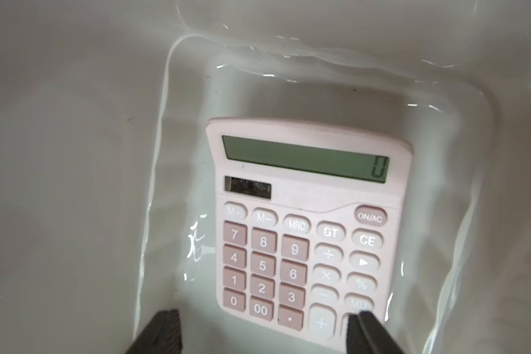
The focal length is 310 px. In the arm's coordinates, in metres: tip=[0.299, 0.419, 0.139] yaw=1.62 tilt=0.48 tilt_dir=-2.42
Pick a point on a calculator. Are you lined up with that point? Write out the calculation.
Calculator: pixel (310, 183)
Going straight down, the gripper lands at: (321, 228)
Error right in the image ≈ -0.007 m
Error up in the image ≈ 0.026 m
Image right, in the arm's axes = (cos(yaw), sin(yaw)) = (cos(1.62), sin(1.62)) = (-0.049, 0.999)
Image up, in the arm's axes = (-sin(yaw), cos(yaw)) = (-0.999, -0.049)
Move = error right × image right + error up × image up = -0.007 × (-0.049, 0.999) + 0.026 × (-0.999, -0.049) = (-0.026, -0.008) m
Goal = tip + move = (0.299, 0.419) + (-0.026, -0.008) = (0.273, 0.411) m
Length of the move = √((-0.026)² + (-0.008)²) = 0.027 m
Lined up (within 0.02 m)? 0.027 ≥ 0.02, so no
